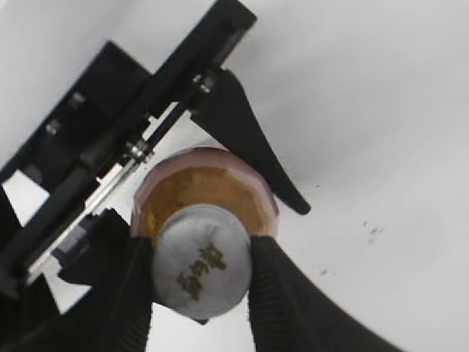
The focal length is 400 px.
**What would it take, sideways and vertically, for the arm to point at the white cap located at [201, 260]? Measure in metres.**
Roughly 0.001 metres to the left and 0.012 metres up.

